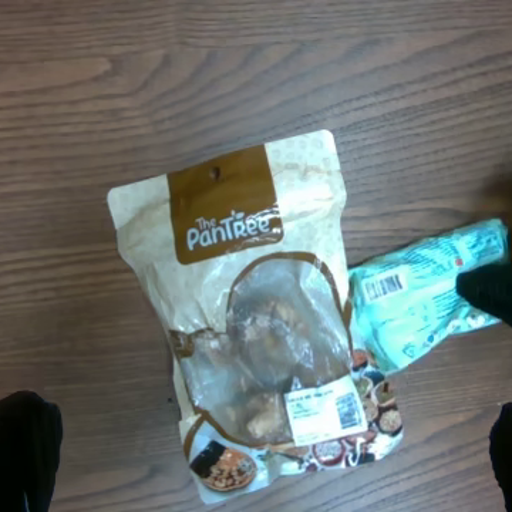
If the packet located at (421, 290) had been mistakenly moved to exactly where the pouch located at (259, 313) is, which way would it need to go back in the image, left or right?
[A] right [B] left
=> A
Taking leftward in the camera view as positive, is the sideways position of the packet located at (421, 290) minus that of the gripper negative or positive?
[A] positive [B] negative
=> B
Would it be false to say the barcode located at (384, 286) is to the right of the pouch located at (259, 313) from the camera's view?
[A] no [B] yes
=> A
Which direction of camera yaw, right or left, would bring the barcode located at (384, 286) closer to the middle of the image?
[A] right [B] left
=> A
